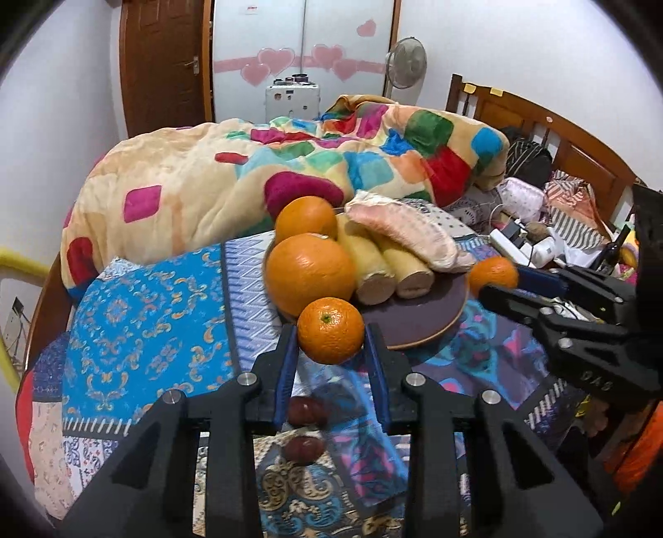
Operator: Need to know the nearer one: the spot at [244, 243] or the dark plate.
Robot: The dark plate.
Operator: Does the spot at [279, 392] or the spot at [237, 107] sit farther from the camera?
Robot: The spot at [237, 107].
Operator: At which pixel can you see the rumpled colourful blanket, and how far away, in centimetres?
Robot: [257, 174], 42 centimetres
Operator: Point to a small tangerine, then give the depth in centimetres.
Robot: [330, 330], 11 centimetres
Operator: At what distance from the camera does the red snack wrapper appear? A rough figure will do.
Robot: No red snack wrapper visible.
